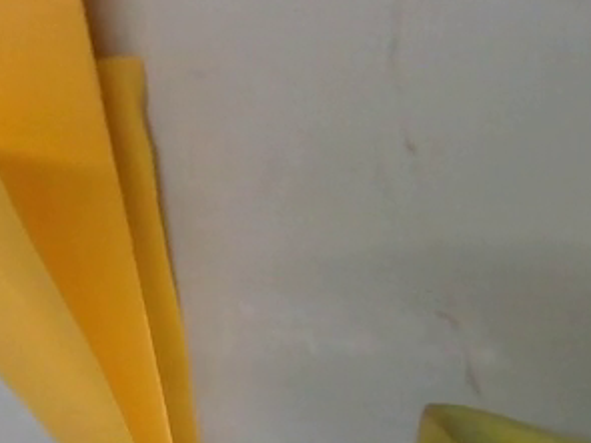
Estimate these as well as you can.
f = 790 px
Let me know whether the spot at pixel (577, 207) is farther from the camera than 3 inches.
Yes

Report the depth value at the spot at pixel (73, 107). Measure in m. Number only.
0.126

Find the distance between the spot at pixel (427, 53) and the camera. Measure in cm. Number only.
10.6

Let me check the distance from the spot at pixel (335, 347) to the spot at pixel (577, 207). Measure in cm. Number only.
4.1

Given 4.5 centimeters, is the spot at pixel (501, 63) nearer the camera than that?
No

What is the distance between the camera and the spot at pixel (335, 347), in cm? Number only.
12.4

